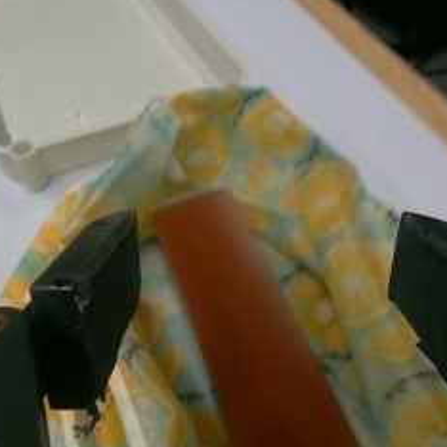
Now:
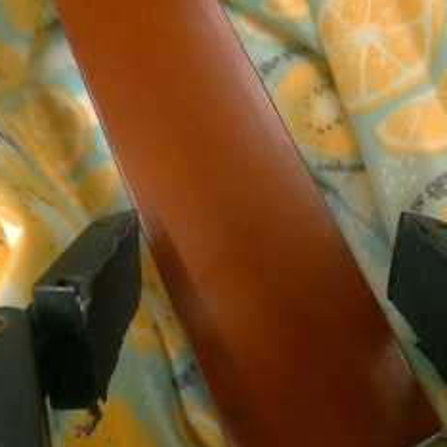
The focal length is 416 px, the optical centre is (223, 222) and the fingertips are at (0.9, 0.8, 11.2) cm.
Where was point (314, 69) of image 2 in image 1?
[316, 284]
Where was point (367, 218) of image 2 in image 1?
[357, 394]
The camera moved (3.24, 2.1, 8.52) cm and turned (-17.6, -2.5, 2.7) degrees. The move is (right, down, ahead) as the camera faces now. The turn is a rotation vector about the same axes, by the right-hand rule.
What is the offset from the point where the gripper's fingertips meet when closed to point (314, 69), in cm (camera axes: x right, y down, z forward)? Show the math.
In image 1: (316, 284)
Lens distortion: small
With the camera's turn undone = (316, 284) rotated by (17.6, 2.5, -2.7) degrees = (336, 150)
Disparity in y = 150 − 69 = 81 px
Pixels from centre = 150 − 222 = -72 px
Depth = (focal length × move down − pixels from centre × move ahead) / disparity = (416 × 2.1 − (-72) × 8.52) / 81 = (873.6 − (-613.44)) / 81 = 1487.04 / 81 = 18.4 cm
Right of the camera = (x − centre x) × depth / focal length = (314 − 223) × 18.4 / 416 = 4.0 cm
Down from the camera = (y − centre y) × depth / focal length = (69 − 222) × 18.4 / 416 = -6.8 cm
Offset = (right, down, depth) − fingertips = (4.0, -6.8, 18.4) − (0.9, 0.8, 11.2) = (3.1, -7.6, 7.2) cm
Would closing now pinch that exact spot? no
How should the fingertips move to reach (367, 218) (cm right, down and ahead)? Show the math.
In image 1: (357, 394)
Lens distortion: small, but there's too little parallax to triangulate reliably
Depth ≈ 16.7 cm
Right of the camera = (x − centre x) × depth / focal length = (367 − 223) × 16.7 / 416 = 5.8 cm
Down from the camera = (y − centre y) × depth / focal length = (218 − 222) × 16.7 / 416 = -0.2 cm
Offset = (right, down, depth) − fingertips = (5.8, -0.2, 16.7) − (0.9, 0.8, 11.2) = (4.9, -1.0, 5.5) cm
Would closing now pinch that exact spot? no
